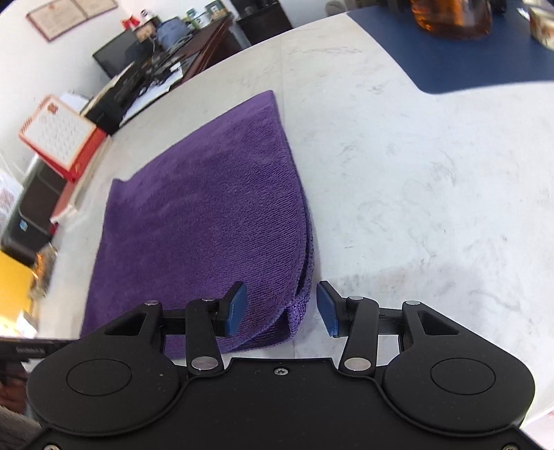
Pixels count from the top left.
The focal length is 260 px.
[request] The spot at pixel (272, 180) farther than the spot at pixel (295, 326) by? Reply in plain English.
[reply] Depth difference is 7.2 cm.
[request] Depth ordering question: the spot at pixel (170, 109) in front of the spot at pixel (462, 234) relative to the camera?
[reply] No.
[request] Camera-to-spot at pixel (176, 169) range? Reply in plain English.
[reply] It's 32.4 cm away.
[request] What's the straight distance from the spot at pixel (180, 90) over to the spot at pixel (272, 180)? Reply in plain English.
[reply] Roughly 49.0 cm in a straight line.
[request] From this vantage point, how far off is the spot at pixel (180, 90)? Reply in plain English.
[reply] Maybe 53.7 cm.
[request] How far away from the viewer does the spot at pixel (287, 212) sit? Reply in plain English.
[reply] 20.7 cm.
